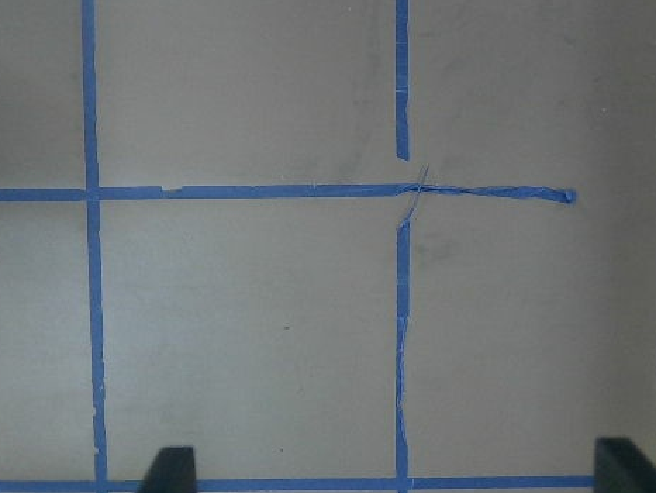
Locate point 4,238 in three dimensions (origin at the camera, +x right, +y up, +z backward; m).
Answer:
(-0.255, 0.006, -0.520)

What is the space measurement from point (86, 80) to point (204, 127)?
98 millimetres

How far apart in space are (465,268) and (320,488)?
0.214m

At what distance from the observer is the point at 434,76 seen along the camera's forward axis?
499 mm

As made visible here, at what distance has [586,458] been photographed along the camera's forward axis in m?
0.532

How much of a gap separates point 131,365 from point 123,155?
0.167 meters

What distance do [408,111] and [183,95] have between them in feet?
0.574

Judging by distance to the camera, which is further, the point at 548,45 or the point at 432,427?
the point at 432,427

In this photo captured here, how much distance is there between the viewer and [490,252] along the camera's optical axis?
1.689 ft

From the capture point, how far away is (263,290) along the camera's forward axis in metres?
0.522

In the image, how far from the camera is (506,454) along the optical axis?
0.533m

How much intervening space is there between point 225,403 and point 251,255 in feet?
0.400

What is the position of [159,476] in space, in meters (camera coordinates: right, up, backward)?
(-0.033, -0.046, -0.132)

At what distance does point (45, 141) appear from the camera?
511mm

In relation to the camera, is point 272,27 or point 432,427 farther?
point 432,427

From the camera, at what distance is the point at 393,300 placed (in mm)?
521

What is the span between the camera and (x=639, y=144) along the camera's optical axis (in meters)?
0.502

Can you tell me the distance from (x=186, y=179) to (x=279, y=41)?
0.129 m

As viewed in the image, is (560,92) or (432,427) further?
(432,427)

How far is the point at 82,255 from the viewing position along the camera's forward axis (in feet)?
1.709

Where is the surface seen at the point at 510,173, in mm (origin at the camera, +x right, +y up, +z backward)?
(143, 57, -507)
